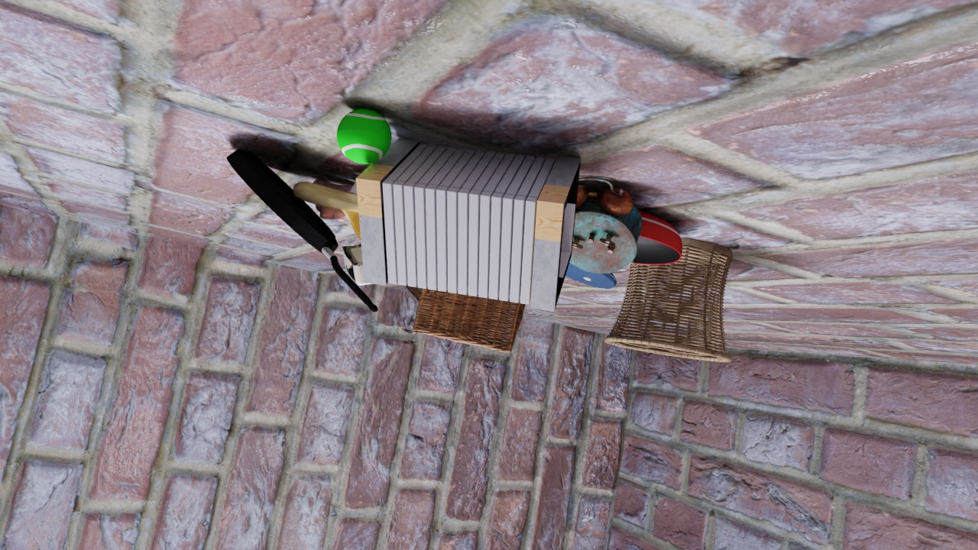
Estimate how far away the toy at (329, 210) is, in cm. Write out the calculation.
Opposite edges: (331, 181), (331, 220)
Actual size ~ 6.9 cm
Size in the image = 220 - 181 = 39 px
Focal length ~ 700 px
Distance from the camera = focal length * actual size / size in the image = 700 * 6.9 / 39 = 123.8 cm
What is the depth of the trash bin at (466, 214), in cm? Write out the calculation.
Opposite edges: (357, 208), (571, 234)
Actual size ~ 27.4 cm
Size in the image = sqrt((571 - 357)**2 + (234 - 208)**2) = 216 px
Distance from the camera = focal length * actual size / size in the image = 700 * 27.4 / 216 = 88.8 cm
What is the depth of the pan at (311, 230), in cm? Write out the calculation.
Opposite edges: (227, 157), (377, 309)
Actual size ~ 34.4 cm
Size in the image = sqrt((377 - 227)**2 + (309 - 157)**2) = 214 px
Distance from the camera = focal length * actual size / size in the image = 700 * 34.4 / 214 = 112.5 cm
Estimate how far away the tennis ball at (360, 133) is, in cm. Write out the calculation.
Opposite edges: (364, 108), (364, 164)
Actual size ~ 6.7 cm
Size in the image = 164 - 108 = 56 px
Distance from the camera = focal length * actual size / size in the image = 700 * 6.7 / 56 = 83.8 cm
